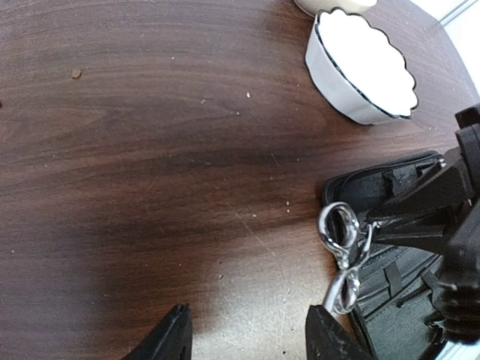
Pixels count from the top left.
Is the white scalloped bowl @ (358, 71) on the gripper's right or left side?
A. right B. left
A.
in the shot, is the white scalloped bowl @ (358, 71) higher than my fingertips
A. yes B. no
A.
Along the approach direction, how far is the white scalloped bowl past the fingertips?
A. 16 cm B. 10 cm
A.
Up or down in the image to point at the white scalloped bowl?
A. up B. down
A.
